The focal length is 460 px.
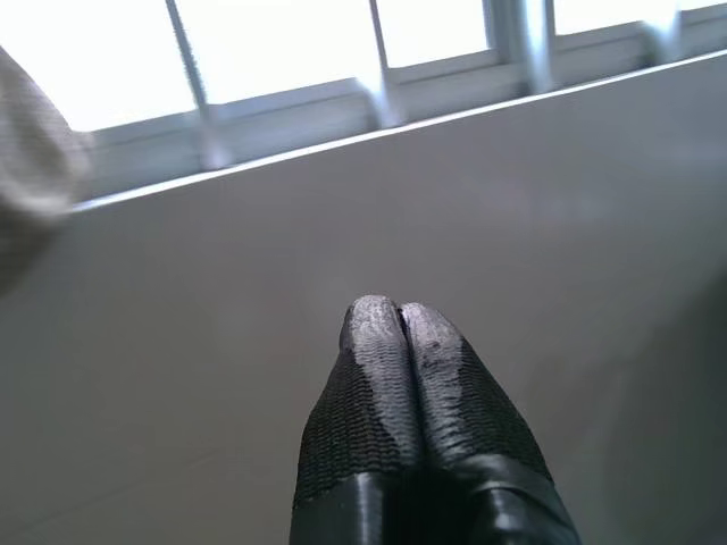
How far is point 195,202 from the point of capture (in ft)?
1.112

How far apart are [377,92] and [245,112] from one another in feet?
0.395

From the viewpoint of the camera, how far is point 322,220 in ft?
1.236

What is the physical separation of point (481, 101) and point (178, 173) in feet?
1.025

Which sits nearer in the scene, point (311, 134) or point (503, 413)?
point (503, 413)

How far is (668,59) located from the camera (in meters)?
0.544

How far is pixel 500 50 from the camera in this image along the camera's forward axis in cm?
49.2

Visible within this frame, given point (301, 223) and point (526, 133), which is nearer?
point (301, 223)

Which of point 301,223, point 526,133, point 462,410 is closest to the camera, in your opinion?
point 462,410

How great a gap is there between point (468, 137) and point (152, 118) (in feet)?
0.880

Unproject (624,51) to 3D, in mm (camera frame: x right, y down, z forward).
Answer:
(307, -262, 552)

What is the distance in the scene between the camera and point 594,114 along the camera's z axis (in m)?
0.452

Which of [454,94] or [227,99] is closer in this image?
[227,99]

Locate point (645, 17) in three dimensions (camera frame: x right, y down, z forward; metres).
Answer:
(0.332, -0.302, 0.551)

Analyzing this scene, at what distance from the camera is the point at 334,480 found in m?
0.056

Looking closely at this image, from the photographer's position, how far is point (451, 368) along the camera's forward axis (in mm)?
68

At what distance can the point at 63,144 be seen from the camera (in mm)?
330

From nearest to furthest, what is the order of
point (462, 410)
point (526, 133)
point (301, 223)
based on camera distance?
point (462, 410)
point (301, 223)
point (526, 133)

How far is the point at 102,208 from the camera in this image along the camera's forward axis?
12.45 inches

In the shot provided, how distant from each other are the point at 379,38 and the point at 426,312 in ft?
1.274

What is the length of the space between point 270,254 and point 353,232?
0.071 meters

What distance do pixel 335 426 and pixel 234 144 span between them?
394 mm

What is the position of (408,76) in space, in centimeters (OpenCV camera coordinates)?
(4.1, -19.3, 45.9)
